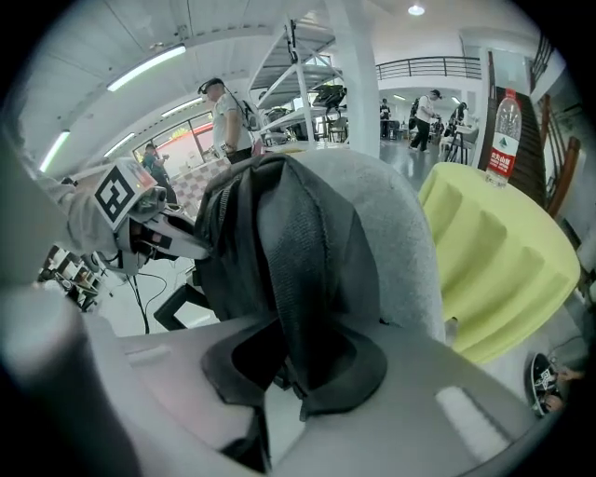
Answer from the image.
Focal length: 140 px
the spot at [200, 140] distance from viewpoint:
389.7 cm
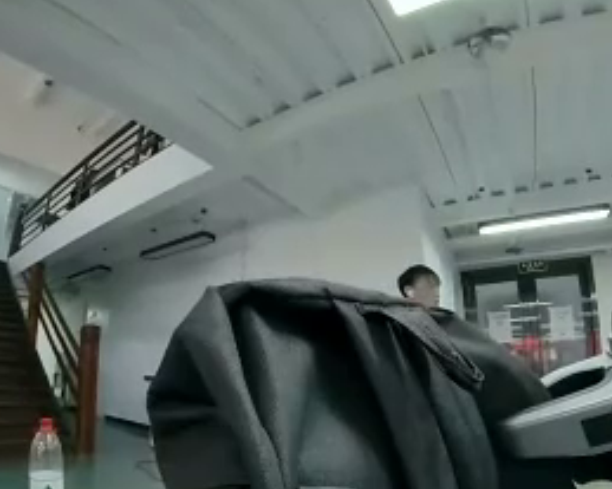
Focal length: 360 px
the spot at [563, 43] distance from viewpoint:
165.5 cm
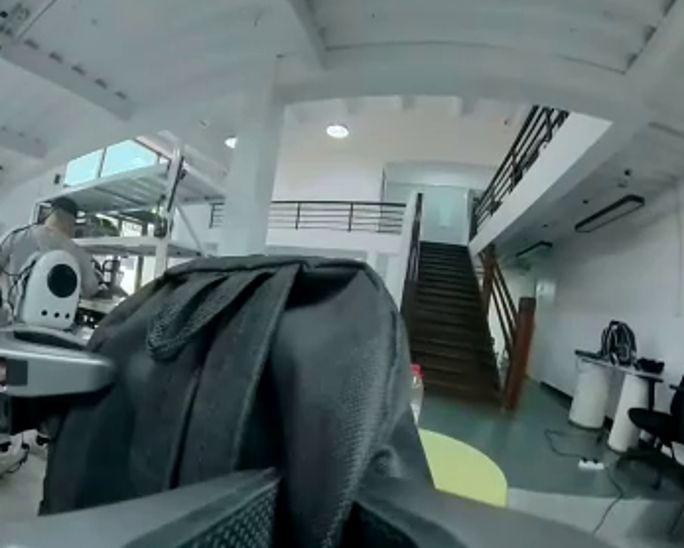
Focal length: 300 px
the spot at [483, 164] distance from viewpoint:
706.1 cm
